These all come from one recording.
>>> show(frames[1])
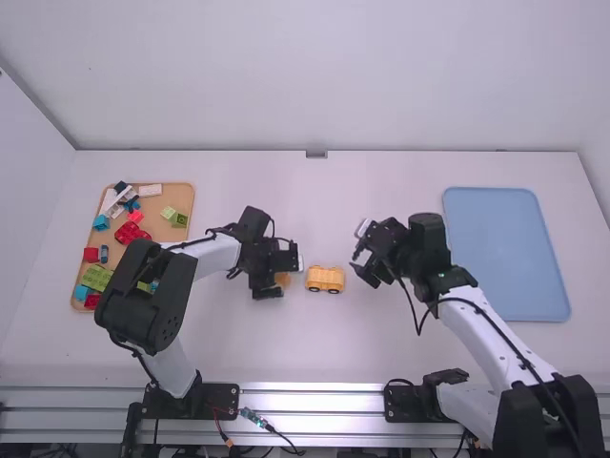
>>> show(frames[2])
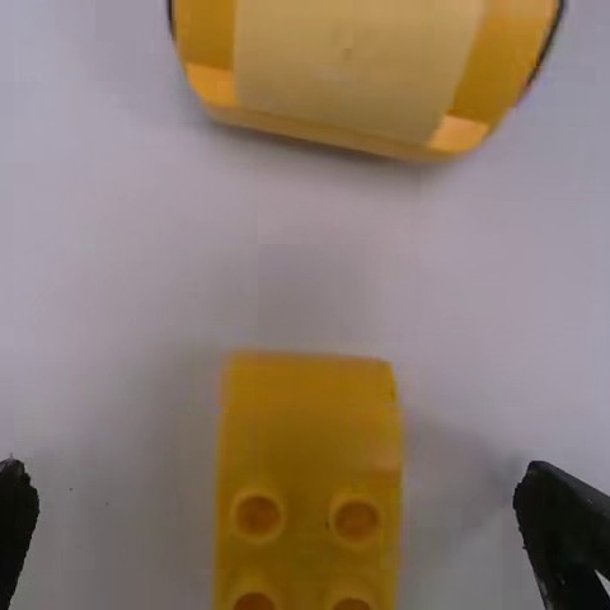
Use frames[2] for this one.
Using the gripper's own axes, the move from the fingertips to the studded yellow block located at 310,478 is 0.2 inches right, 0.5 inches up and 0.4 inches back.
